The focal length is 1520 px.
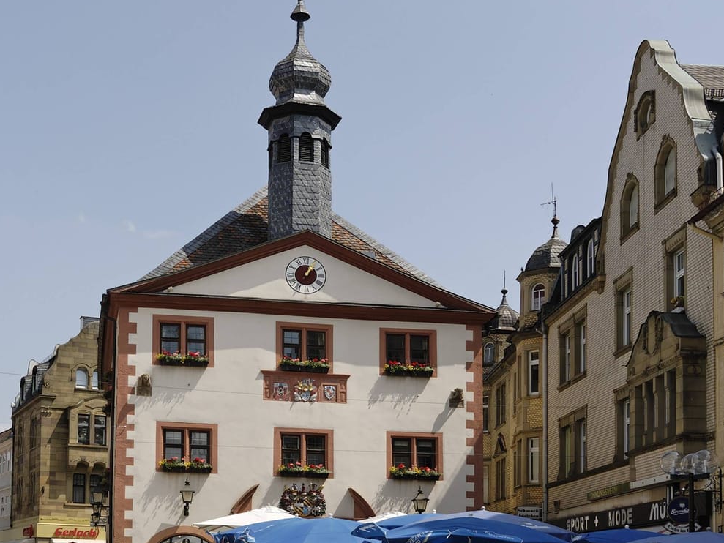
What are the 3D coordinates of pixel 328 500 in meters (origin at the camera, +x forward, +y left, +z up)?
(45.74, 1.01, -6.91)

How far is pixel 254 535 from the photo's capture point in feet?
88.8

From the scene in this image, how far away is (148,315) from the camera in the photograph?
150 ft

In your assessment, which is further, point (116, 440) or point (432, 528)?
point (116, 440)

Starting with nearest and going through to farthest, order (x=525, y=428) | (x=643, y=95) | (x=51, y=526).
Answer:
(x=643, y=95)
(x=525, y=428)
(x=51, y=526)

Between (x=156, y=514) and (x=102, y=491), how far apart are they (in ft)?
103

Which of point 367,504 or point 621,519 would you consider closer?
point 621,519

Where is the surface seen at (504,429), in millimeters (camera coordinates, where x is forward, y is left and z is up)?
(62590, -5827, -6494)

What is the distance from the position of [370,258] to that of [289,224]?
3797 mm

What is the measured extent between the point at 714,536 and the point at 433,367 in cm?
2617

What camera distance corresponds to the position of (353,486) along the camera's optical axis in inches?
1811

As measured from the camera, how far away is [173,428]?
4503cm

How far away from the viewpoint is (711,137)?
115ft

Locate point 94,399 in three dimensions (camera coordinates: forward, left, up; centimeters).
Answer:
(7889, 1402, -674)

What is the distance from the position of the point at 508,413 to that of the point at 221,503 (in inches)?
775

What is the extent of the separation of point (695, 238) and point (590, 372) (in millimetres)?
9008

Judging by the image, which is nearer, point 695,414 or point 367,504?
point 695,414

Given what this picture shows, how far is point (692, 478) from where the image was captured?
29291 mm

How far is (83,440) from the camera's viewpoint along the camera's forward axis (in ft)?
257

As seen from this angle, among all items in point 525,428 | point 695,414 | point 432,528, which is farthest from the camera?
point 525,428

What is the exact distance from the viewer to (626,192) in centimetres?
4148

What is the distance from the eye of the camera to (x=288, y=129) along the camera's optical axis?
168 feet

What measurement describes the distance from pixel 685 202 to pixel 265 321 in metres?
15.2
